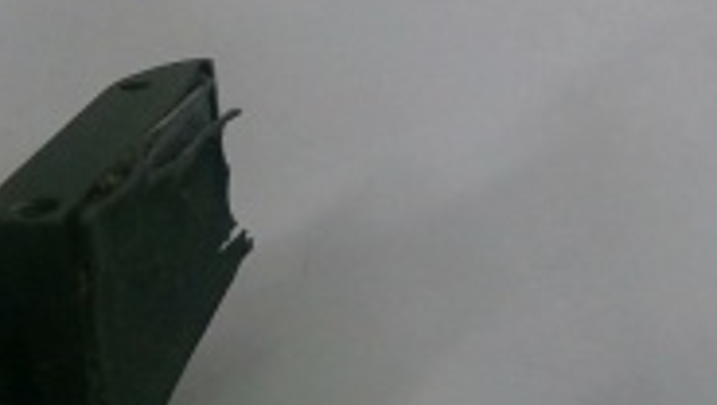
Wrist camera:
Is distance camera to point <391, 21> smaller than 20cm? Return JSON.
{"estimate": true}
Can you tell how far point <235, 87> is from the camera (centimeters)? Return JSON.
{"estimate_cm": 14.3}
Given point <500, 1> and point <703, 309>, return the one closer to the camera. Return JSON.
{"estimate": "point <703, 309>"}
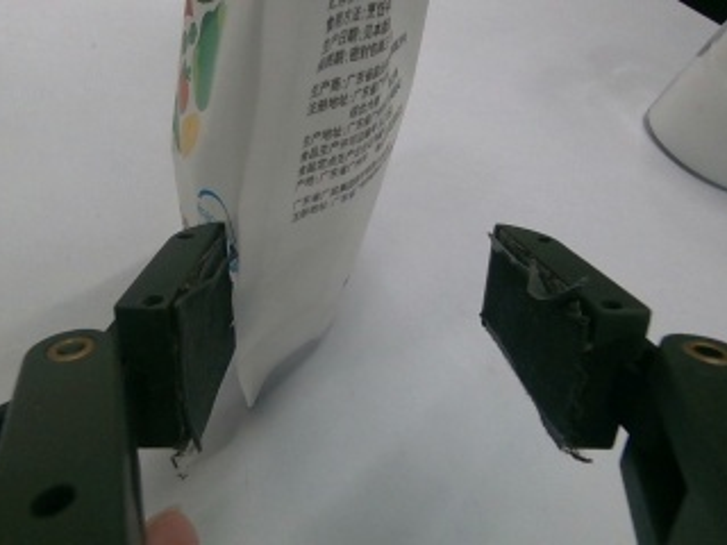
Is distance camera to point <151, 246> smaller than 30cm? Return JSON.
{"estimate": true}
Can you tell how far point <400, 512> is from the camera (centimeters)? Return JSON.
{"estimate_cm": 12.3}
Given point <155, 87> and point <346, 493>, return the one closer to the camera. Return JSON.
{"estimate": "point <346, 493>"}
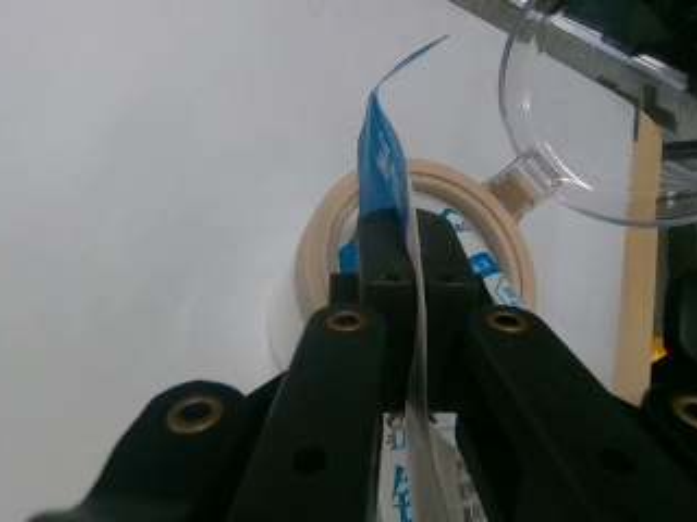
Is distance camera to point <123, 118> smaller than 36cm? Return JSON.
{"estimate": true}
Can you tell how far point <44, 466> is from the camera (centimeters)? Return JSON.
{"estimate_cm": 18.3}
Given point <57, 142> and point <114, 433>, return the one closer to the camera. Return JSON.
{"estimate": "point <114, 433>"}
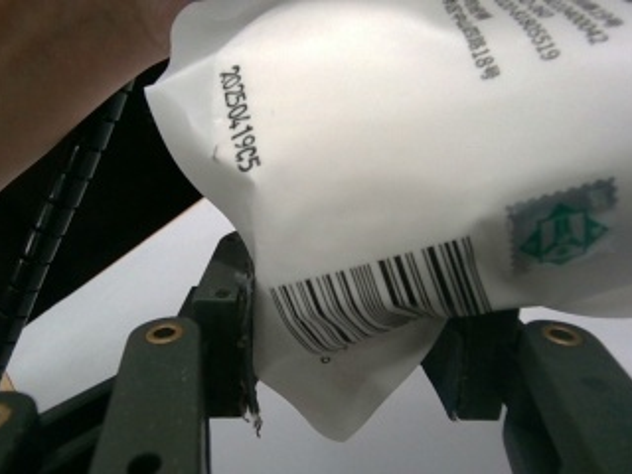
Is distance camera to point <455, 368> smaller than 20cm? Return JSON.
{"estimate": true}
Can you tell how far point <370, 131> is from the camera (centimeters)? Return JSON.
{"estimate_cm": 6.4}
Given point <441, 249> and point <301, 374>, return the one closer to the camera. Return JSON.
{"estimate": "point <441, 249>"}
